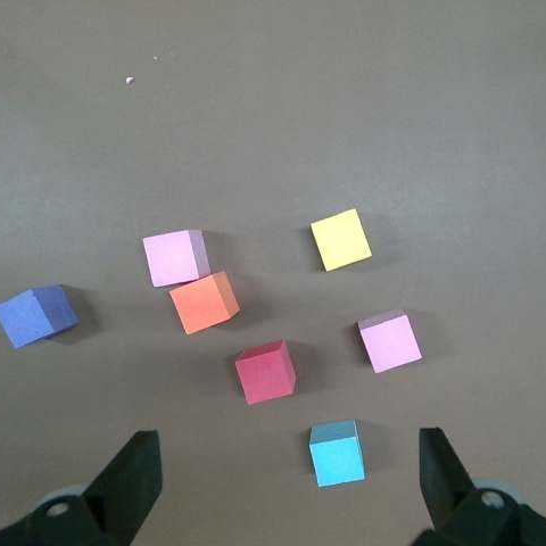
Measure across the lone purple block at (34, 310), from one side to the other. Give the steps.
Actual size: about 6.3 cm
Edge pixels: (25, 291), (46, 337)
Size in pixels = sqrt((46 - 25)^2 + (337 - 291)^2) = 51 px
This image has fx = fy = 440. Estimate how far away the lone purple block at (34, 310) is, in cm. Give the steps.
Depth = focal length * actual size / size in pixels = 440 * 6.3 / 51 = 54.4 cm
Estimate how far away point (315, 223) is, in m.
0.543
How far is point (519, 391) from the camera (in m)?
0.604
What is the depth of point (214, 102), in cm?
58.8
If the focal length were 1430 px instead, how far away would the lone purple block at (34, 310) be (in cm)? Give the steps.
Depth = focal length * actual size / size in pixels = 1430 * 6.3 / 51 = 176.6 cm
